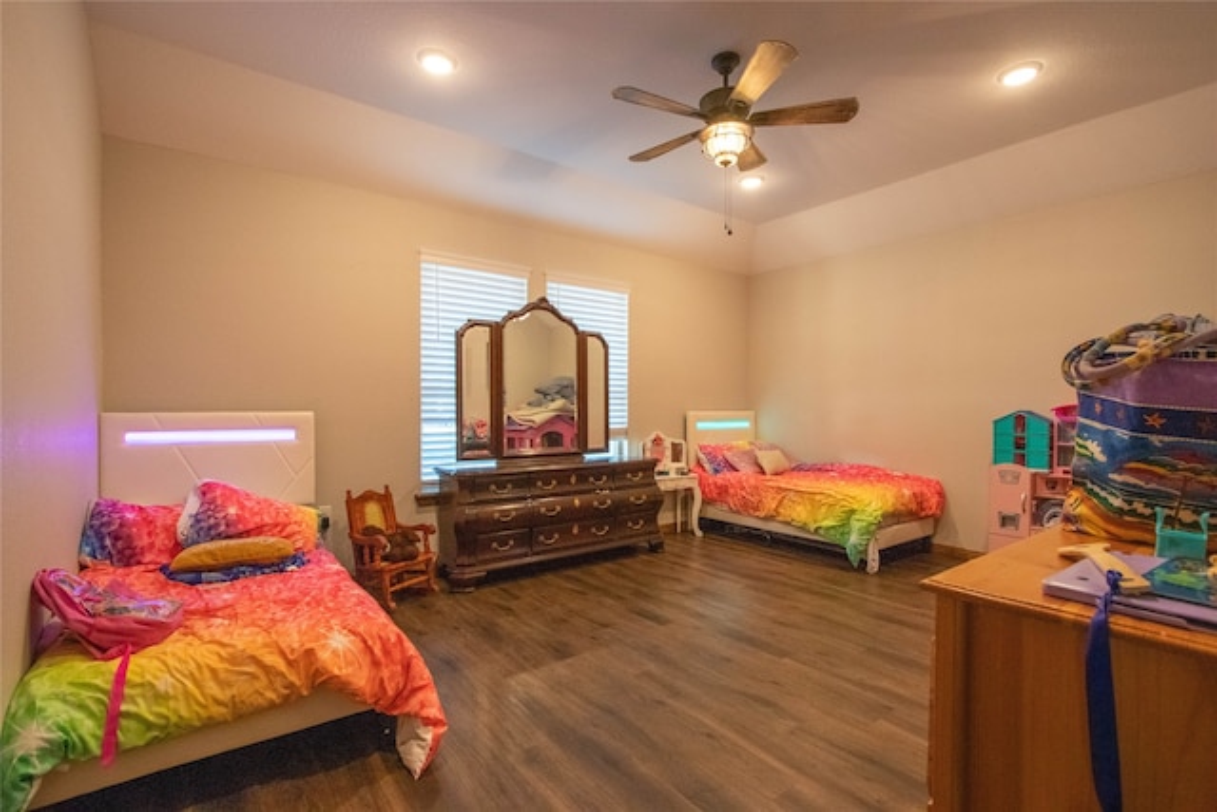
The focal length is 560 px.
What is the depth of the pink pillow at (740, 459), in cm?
558.2
